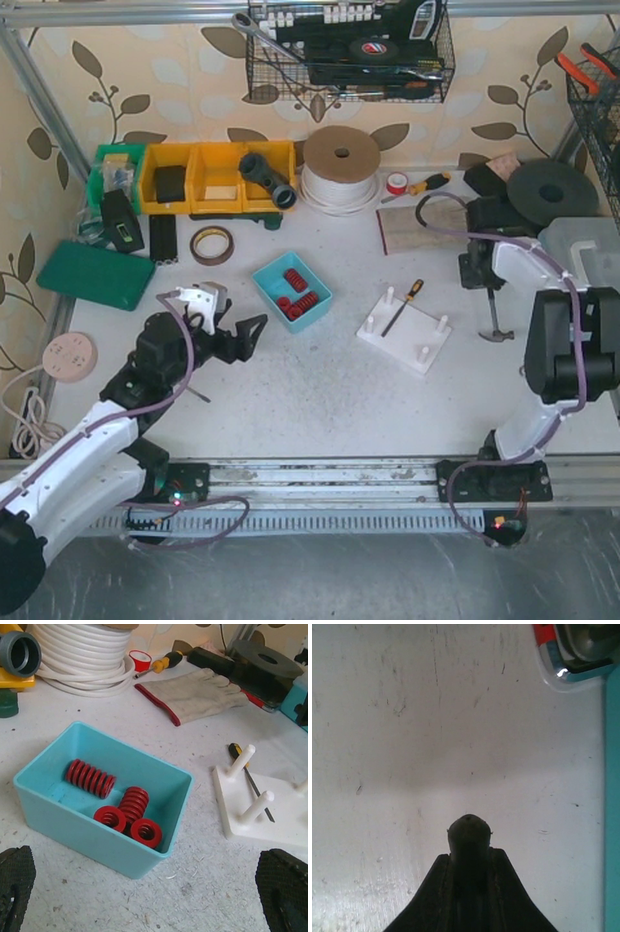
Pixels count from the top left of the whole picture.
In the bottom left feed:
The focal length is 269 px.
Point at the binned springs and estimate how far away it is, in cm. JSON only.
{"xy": [91, 779], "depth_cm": 30.2}
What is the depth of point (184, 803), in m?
0.253
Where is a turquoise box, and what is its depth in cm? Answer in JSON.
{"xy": [80, 832], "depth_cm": 23.3}
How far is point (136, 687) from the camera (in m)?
0.520
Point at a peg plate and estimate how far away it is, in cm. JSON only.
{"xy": [286, 823], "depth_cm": 36.4}
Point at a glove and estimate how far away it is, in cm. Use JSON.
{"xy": [197, 691], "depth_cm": 54.5}
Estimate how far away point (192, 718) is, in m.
0.489
